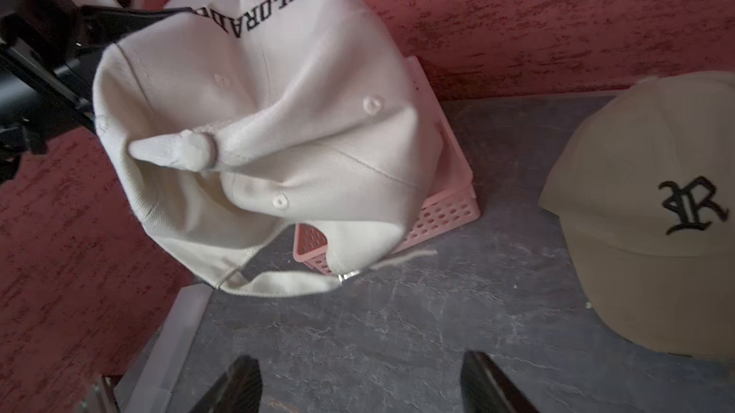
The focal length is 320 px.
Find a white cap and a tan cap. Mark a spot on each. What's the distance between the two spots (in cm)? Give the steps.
White cap: at (262, 127), depth ≈ 15.3 cm
Tan cap: at (678, 187), depth ≈ 26.2 cm
Gap across the image ≈ 30.9 cm
Depth gap = 26.2 − 15.3 = 10.9 cm
Total distance = √(gap across the image² + depth gap²) = √(30.9² + 10.9²) = 32.8 cm
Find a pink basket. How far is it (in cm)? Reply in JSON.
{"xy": [449, 211], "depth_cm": 40.1}
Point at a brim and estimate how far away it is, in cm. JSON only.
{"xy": [722, 306], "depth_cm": 24.2}
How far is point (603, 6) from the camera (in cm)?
39.4
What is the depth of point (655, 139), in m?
0.27
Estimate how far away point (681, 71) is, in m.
0.40
